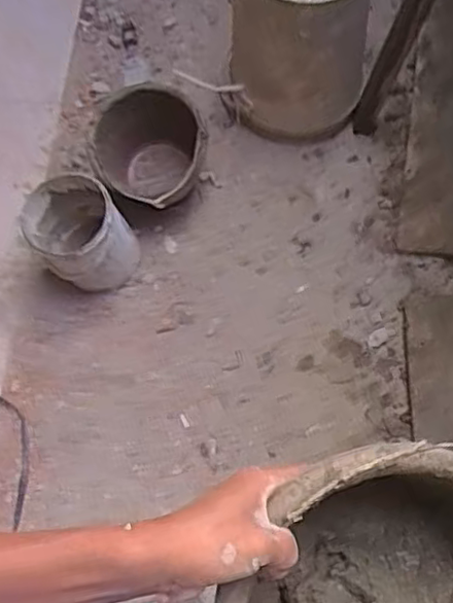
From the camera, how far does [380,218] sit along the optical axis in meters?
1.477

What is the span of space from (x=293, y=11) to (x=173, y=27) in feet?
1.457

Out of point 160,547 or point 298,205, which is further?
point 298,205

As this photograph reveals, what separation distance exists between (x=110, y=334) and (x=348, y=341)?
494 millimetres

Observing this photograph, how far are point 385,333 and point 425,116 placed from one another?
0.534 meters

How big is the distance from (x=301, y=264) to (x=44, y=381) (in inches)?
23.09

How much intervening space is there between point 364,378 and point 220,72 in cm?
73.8

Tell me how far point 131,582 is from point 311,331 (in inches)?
41.37

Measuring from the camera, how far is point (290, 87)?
1505 mm

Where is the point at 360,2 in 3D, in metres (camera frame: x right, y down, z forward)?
(0.261, -0.558, 1.358)

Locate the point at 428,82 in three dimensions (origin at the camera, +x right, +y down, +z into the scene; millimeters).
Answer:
(484, -512, 1649)

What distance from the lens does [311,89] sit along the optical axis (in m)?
1.491

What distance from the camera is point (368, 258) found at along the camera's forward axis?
57.17 inches

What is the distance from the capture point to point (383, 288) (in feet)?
4.658

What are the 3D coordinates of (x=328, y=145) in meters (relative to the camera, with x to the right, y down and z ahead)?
(0.233, -0.341, 1.556)

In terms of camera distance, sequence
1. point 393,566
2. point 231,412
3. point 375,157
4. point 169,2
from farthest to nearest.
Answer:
1. point 169,2
2. point 375,157
3. point 231,412
4. point 393,566

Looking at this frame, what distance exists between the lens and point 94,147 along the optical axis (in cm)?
155.2

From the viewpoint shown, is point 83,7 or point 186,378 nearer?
point 186,378

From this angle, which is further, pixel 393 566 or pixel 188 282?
pixel 188 282

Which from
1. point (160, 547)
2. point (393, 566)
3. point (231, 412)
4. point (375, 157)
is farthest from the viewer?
point (375, 157)

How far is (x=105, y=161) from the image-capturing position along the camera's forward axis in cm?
156.6

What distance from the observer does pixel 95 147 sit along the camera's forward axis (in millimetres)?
1552

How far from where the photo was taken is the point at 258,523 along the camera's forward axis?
40.9cm
